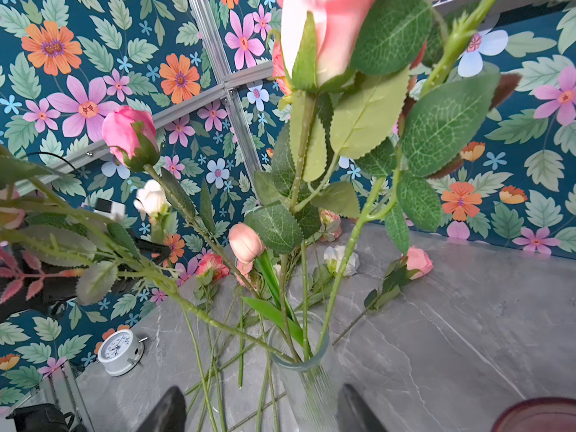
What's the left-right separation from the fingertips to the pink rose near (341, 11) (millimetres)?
Should be 35 millimetres to the right.
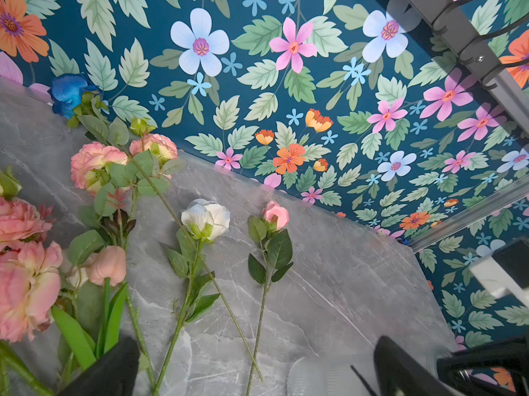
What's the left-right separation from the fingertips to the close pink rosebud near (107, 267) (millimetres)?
Should be 160 millimetres to the left.
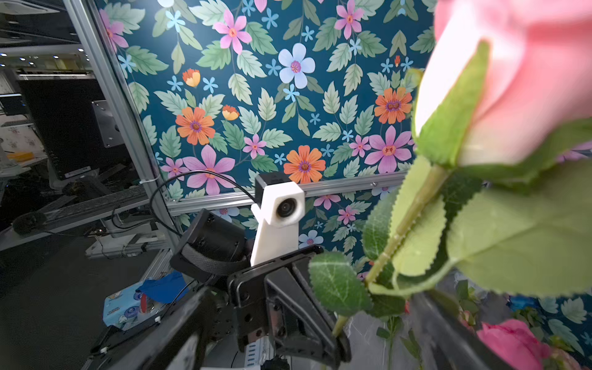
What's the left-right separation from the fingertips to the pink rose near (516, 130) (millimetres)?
Should be 47 millimetres to the right.
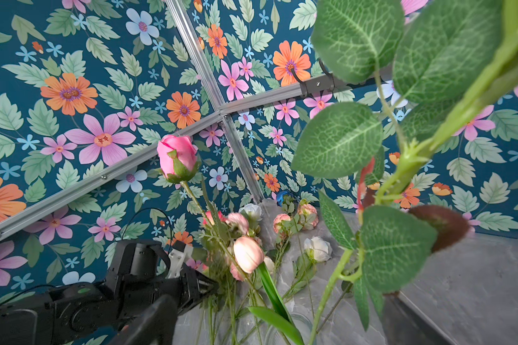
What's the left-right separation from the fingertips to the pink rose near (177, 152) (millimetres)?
Should be 122 millimetres to the left.
